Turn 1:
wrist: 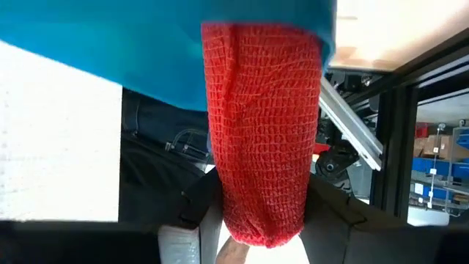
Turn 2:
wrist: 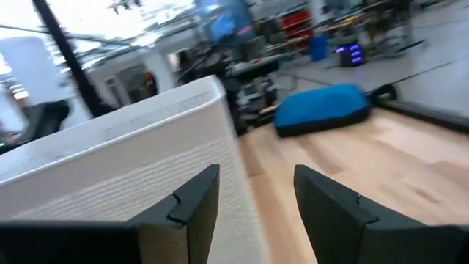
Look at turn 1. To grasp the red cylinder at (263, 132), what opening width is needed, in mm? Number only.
38
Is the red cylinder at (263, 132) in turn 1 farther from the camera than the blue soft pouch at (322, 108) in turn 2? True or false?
False
